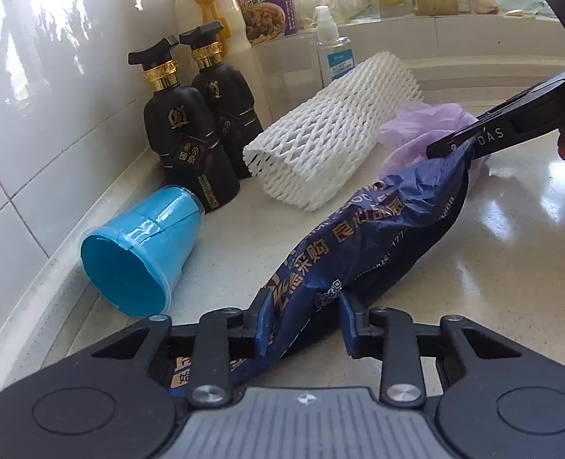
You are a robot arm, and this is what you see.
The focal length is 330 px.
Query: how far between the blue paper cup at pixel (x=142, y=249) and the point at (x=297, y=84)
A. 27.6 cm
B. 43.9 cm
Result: A. 27.6 cm
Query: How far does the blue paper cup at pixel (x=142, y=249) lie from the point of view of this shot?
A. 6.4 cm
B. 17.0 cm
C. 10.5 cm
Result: B. 17.0 cm
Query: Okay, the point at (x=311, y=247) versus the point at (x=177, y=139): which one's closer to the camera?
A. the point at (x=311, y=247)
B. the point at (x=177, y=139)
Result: A. the point at (x=311, y=247)
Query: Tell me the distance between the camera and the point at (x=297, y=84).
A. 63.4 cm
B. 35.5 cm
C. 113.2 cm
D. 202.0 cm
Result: B. 35.5 cm
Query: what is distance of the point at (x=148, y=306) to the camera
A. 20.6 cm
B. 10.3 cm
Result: A. 20.6 cm
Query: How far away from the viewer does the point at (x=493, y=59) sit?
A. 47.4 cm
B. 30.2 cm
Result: B. 30.2 cm
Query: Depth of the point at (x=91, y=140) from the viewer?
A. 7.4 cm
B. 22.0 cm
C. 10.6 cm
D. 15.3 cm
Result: B. 22.0 cm
